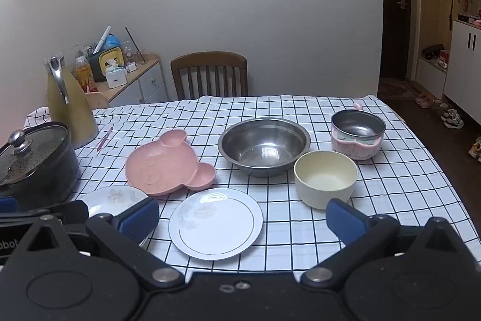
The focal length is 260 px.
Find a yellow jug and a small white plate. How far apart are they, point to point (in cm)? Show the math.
Yellow jug: at (69, 108), depth ≈ 61.4 cm
Small white plate: at (216, 223), depth ≈ 41.6 cm
Gap in the image plane ≈ 50.5 cm
Depth gap = 61.4 - 41.6 = 19.8 cm
Total distance = sqrt(gap in the image plane^2 + depth gap^2) = sqrt(50.5^2 + 19.8^2) = 54.2 cm
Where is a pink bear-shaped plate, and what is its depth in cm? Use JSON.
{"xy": [165, 162], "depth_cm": 57.5}
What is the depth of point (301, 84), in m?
1.448
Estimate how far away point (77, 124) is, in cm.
65.5
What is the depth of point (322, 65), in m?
1.381
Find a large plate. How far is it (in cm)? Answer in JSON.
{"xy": [113, 198], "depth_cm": 45.8}
